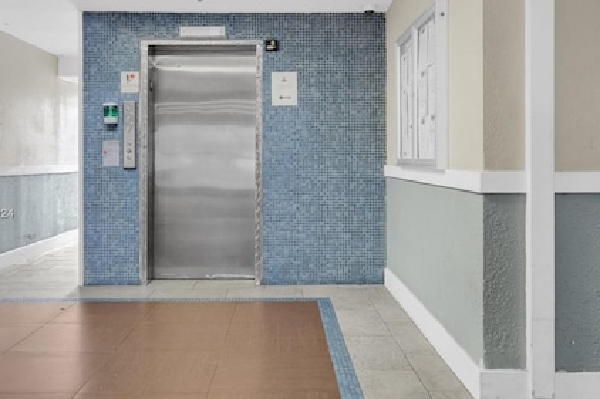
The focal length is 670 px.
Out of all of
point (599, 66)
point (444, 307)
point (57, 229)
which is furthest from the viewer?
point (57, 229)

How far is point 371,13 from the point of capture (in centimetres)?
612

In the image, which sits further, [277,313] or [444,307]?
[277,313]

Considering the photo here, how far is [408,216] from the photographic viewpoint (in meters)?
5.05

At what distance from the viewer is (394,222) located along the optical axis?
5705mm

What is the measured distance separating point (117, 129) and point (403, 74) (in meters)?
2.65

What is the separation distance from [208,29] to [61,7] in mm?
1319

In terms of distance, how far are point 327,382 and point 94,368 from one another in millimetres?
1291

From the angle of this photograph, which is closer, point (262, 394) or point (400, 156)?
point (262, 394)

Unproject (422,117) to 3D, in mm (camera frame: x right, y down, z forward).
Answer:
(823, -551, 4518)

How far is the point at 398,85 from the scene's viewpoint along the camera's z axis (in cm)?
544

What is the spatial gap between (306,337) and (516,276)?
5.17 feet

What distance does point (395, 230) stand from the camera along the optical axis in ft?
18.5

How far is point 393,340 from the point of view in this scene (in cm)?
424

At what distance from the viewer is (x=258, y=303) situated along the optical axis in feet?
17.6

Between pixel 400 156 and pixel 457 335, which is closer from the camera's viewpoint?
pixel 457 335

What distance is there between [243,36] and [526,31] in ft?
11.4

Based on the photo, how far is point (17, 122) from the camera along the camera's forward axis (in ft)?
25.1

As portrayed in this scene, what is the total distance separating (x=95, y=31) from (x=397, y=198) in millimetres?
3117

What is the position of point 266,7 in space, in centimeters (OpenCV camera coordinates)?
(-29, -169, 593)

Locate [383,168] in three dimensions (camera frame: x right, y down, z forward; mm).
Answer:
(757, -284, 6133)

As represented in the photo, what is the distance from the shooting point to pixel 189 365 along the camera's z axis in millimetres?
3694

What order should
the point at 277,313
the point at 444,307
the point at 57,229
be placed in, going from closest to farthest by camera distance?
the point at 444,307, the point at 277,313, the point at 57,229
